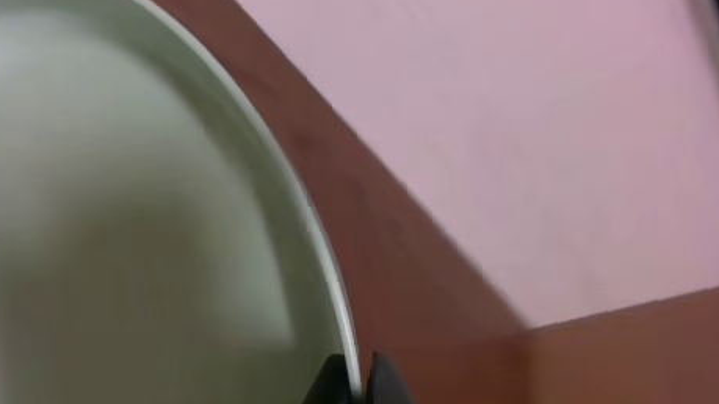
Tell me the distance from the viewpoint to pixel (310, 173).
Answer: 53.7 centimeters
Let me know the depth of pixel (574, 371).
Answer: 78.7 centimeters
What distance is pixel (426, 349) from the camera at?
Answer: 58.7 centimeters
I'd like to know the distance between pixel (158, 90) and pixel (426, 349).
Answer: 50.8 centimeters
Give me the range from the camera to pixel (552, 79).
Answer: 55.0 centimeters
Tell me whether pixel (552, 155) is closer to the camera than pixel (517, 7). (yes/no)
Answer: no
